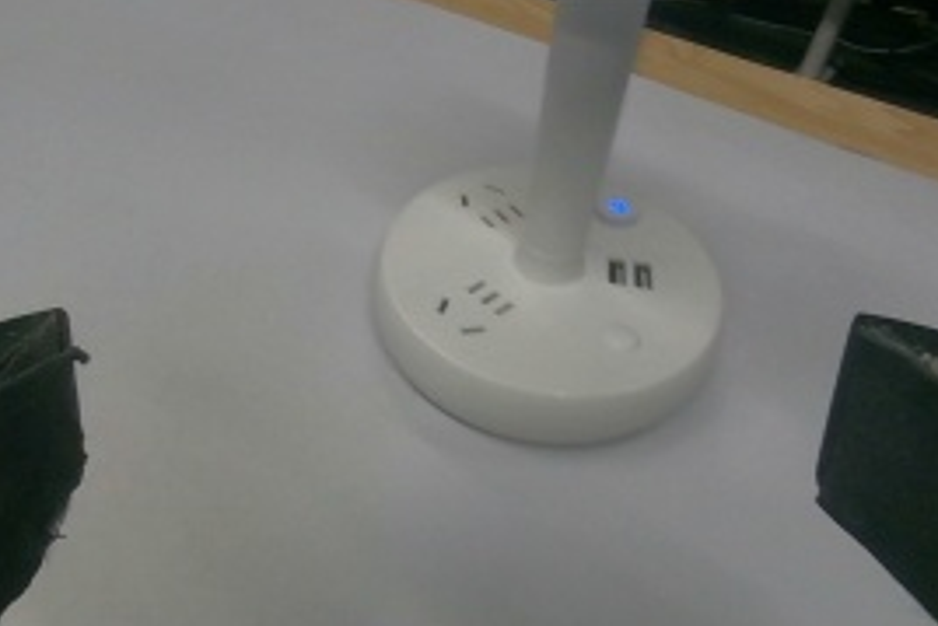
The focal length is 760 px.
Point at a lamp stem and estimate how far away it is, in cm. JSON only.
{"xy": [600, 19], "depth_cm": 18.9}
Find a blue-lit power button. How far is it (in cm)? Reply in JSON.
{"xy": [621, 204], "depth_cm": 27.9}
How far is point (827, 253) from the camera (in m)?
0.31
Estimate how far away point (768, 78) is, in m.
0.45
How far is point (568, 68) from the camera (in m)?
0.20
